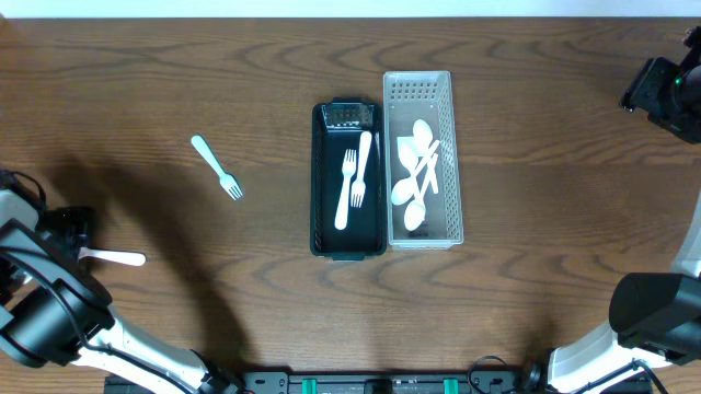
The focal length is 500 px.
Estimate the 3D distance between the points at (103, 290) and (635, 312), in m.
0.538
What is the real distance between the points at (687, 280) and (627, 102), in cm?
31.4
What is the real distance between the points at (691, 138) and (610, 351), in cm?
30.1
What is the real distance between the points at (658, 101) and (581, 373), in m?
0.349
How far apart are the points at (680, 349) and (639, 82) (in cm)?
34.1
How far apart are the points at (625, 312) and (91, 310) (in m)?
0.530
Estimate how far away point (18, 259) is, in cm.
47.8
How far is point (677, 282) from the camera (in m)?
0.416
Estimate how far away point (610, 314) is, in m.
0.522
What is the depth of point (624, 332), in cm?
48.4
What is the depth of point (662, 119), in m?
0.624
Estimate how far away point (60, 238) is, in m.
0.768
